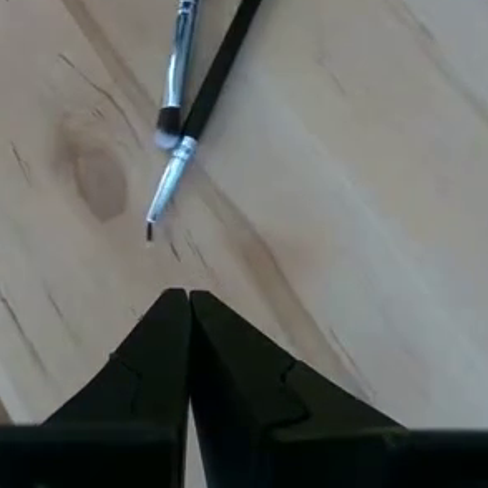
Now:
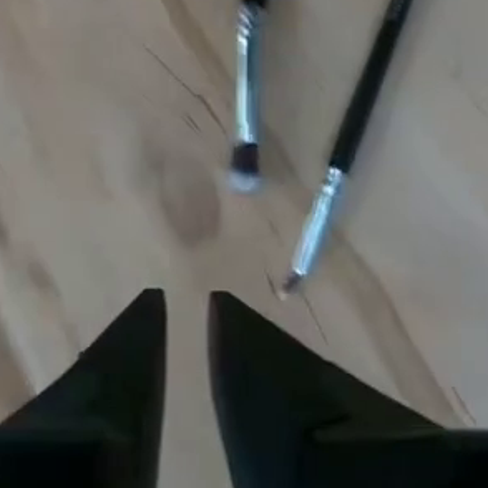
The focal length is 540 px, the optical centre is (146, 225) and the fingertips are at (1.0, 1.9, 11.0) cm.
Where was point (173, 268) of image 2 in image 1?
[92, 241]
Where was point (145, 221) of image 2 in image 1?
[64, 203]
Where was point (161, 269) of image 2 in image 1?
[82, 243]
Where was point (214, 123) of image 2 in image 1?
[118, 113]
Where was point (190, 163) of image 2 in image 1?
[99, 149]
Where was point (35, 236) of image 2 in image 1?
out of view
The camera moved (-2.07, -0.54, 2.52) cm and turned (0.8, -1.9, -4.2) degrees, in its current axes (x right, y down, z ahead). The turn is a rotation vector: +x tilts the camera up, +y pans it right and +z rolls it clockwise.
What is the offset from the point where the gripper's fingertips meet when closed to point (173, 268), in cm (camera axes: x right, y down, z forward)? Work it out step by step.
In image 1: (92, 241)
Lens distortion: small
Corrected for the turn = (92, 241) rotated by (-0.8, 1.9, 4.2) degrees = (109, 245)
Parallax in x = 109 - 173 = -64 px
Pixels from centre = 109 - 146 = -37 px
Depth = (focal length * move right - pixels from centre * move ahead) / parallax = (540 * (-2.07) - (-37) * 2.52) / (-64) = (-1117.8 - (-93.24)) / (-64) = -1024.56 / (-64) = 16.0 cm
Right of the camera = (x - centre x) * depth / focal length = (173 - 146) * 16.0 / 540 = 0.8 cm
Down from the camera = (y - centre y) * depth / focal length = (268 - 225) * 16.0 / 540 = 1.3 cm
Offset = (right, down, depth) - fingertips = (0.8, 1.3, 16.0) - (1.0, 1.9, 11.0) = (-0.2, -0.6, 5.0) cm
Is that point where the fingertips would close? no
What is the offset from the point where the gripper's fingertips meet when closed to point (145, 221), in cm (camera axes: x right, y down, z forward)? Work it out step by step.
In image 1: (64, 203)
Lens distortion: small
Corrected for the turn = (64, 203) rotated by (-0.8, 1.9, 4.2) degrees = (84, 205)
Parallax in x = 84 - 145 = -61 px
Pixels from centre = 84 - 146 = -62 px
Depth = (focal length * move right - pixels from centre * move ahead) / parallax = (540 * (-2.07) - (-62) * 2.52) / (-61) = (-1117.8 - (-156.24)) / (-61) = -961.56 / (-61) = 15.8 cm
Right of the camera = (x - centre x) * depth / focal length = (145 - 146) * 15.8 / 540 = 0.0 cm
Down from the camera = (y - centre y) * depth / focal length = (221 - 225) * 15.8 / 540 = -0.1 cm
Offset = (right, down, depth) - fingertips = (0.0, -0.1, 15.8) - (1.0, 1.9, 11.0) = (-1.0, -2.0, 4.8) cm
Is that point where the fingertips would close? no
